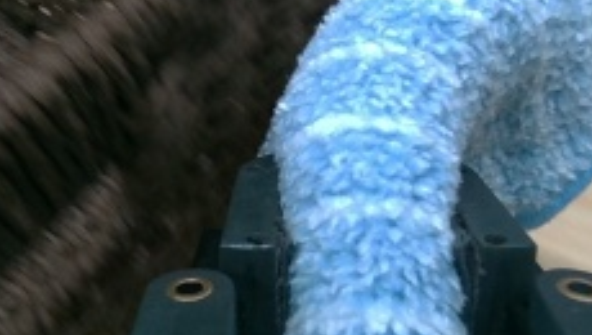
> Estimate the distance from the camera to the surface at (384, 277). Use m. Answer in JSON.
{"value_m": 0.072}
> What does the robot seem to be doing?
It seems to be gripping and holding a soft item.
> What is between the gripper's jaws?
A fluffy light blue fabric item
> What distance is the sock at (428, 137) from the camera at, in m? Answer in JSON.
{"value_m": 0.083}
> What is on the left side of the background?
There is a blurry, dark brown textured surface.
